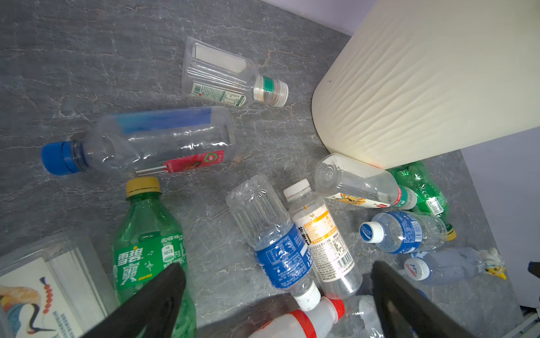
If you scanned the image starting at its right edge, which would you reach last, the blue-labelled bottle at pixel (261, 216) or the green Sprite bottle at pixel (149, 242)?

The green Sprite bottle.

For an arm entering from the right edge of the camera's view, which of the green Sprite bottle at pixel (149, 242) or the blue-labelled bottle at pixel (261, 216) is first in line?

The blue-labelled bottle.

